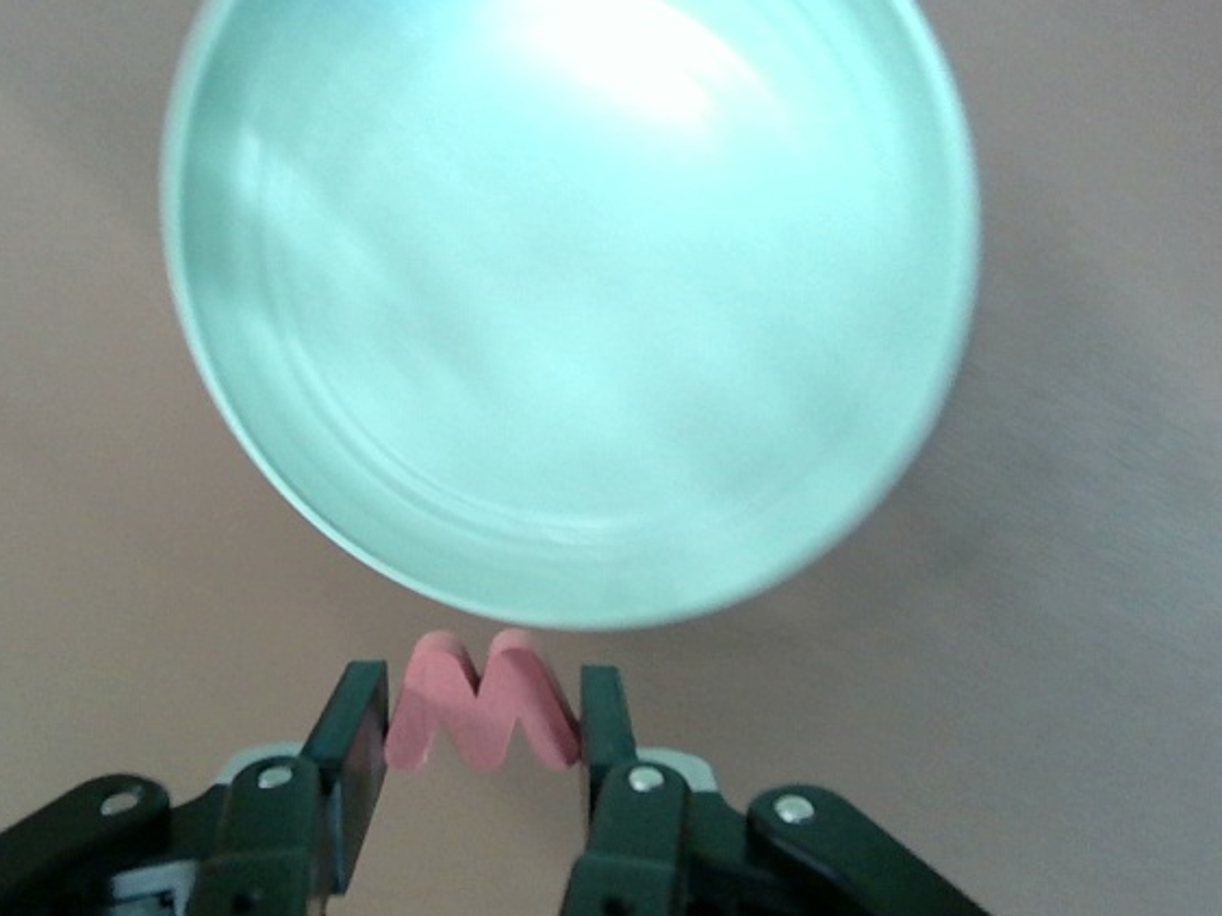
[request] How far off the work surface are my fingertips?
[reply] ~0.10 m.
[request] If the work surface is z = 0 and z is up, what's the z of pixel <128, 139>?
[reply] ~0.00 m.
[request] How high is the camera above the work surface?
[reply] ~0.23 m.
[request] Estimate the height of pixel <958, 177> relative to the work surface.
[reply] ~0.03 m.
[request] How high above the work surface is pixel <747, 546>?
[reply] ~0.02 m.
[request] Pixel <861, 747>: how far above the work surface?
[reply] ~0.00 m.
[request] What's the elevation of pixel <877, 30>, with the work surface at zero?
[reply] ~0.02 m.
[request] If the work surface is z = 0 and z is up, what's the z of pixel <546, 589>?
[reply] ~0.02 m.
